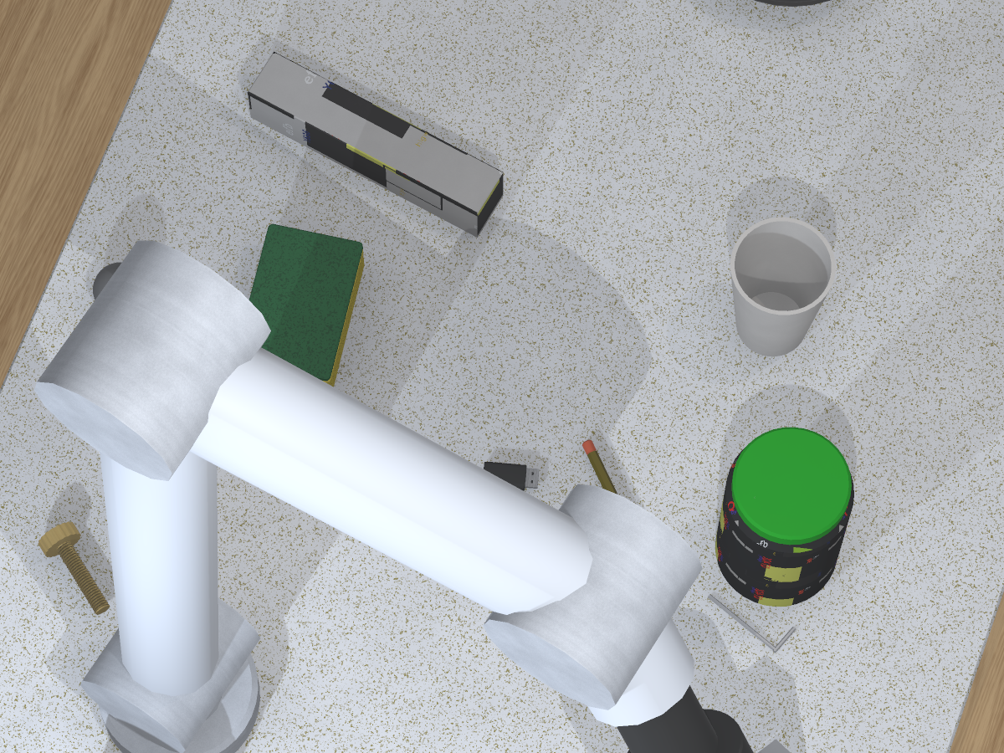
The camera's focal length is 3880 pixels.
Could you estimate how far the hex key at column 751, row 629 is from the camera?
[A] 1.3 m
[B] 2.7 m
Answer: B
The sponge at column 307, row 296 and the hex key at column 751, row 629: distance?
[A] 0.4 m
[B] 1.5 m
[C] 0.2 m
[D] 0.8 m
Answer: A
